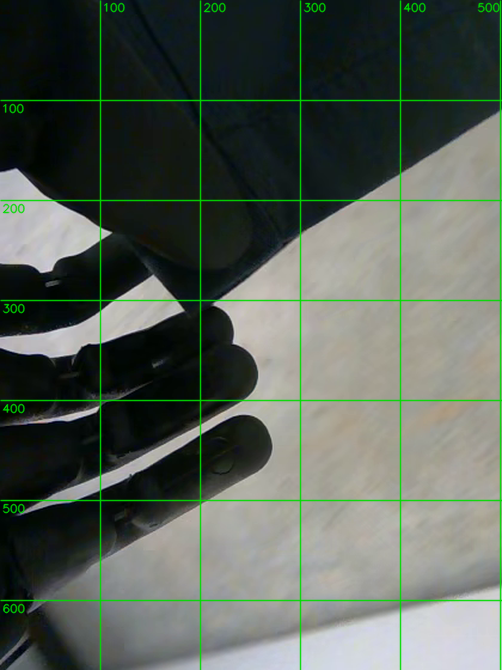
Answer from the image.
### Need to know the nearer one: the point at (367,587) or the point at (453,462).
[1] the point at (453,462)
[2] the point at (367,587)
[1]

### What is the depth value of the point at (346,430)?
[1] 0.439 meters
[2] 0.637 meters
[2]

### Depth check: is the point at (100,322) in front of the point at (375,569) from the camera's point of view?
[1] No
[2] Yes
[1]

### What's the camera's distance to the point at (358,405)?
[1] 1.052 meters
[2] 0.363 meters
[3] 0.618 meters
[3]

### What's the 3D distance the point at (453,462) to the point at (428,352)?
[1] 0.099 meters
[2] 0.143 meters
[2]

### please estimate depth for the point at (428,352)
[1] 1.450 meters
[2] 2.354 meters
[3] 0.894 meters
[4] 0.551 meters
[4]

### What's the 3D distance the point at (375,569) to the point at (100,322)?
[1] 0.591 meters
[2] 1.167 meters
[1]

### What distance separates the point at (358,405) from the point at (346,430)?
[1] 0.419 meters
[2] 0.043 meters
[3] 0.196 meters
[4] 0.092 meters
[2]

